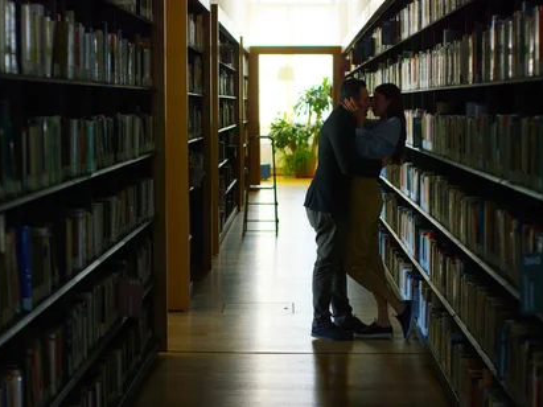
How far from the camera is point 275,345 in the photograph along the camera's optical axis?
602cm

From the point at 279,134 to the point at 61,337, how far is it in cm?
1398

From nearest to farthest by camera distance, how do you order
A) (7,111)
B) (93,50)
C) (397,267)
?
(7,111) → (93,50) → (397,267)

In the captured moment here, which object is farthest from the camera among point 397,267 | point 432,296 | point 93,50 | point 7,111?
point 397,267

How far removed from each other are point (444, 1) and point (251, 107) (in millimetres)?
11177

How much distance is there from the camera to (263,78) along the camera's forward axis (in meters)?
18.9

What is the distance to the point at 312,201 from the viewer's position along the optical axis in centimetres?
591

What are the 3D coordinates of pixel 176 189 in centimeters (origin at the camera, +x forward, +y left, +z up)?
(685, 66, 10)

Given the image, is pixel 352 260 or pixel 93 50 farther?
pixel 352 260

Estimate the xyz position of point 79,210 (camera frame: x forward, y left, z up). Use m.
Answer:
(3.99, 0.77, -0.03)

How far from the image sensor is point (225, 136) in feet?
38.5

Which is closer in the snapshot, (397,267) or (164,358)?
(164,358)

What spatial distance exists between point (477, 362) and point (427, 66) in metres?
2.32

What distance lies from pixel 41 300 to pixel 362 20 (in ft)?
25.4

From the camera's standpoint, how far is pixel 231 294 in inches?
299

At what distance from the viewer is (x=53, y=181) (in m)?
3.48

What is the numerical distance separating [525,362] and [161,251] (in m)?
2.75

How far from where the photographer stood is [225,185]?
10.7m

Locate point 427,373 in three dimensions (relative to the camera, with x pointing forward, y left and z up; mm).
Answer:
(5402, -852, -927)

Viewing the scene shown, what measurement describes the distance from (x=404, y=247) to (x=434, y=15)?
5.88 feet

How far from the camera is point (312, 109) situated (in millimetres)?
17731

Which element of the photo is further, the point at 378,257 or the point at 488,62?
the point at 378,257

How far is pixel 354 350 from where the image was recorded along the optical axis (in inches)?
232
